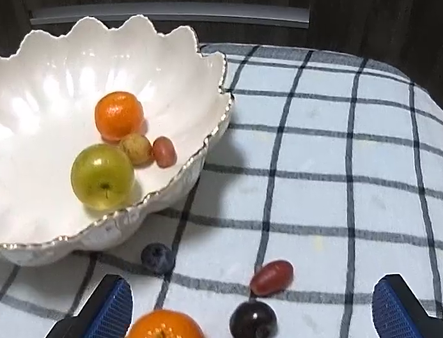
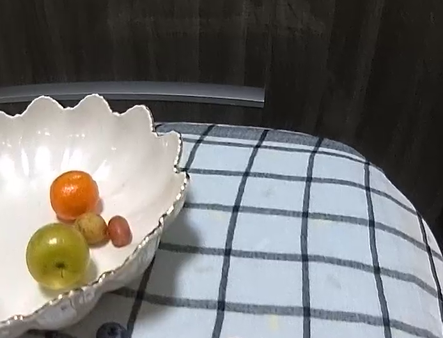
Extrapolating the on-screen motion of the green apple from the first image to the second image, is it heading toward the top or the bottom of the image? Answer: the bottom
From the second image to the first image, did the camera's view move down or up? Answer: down
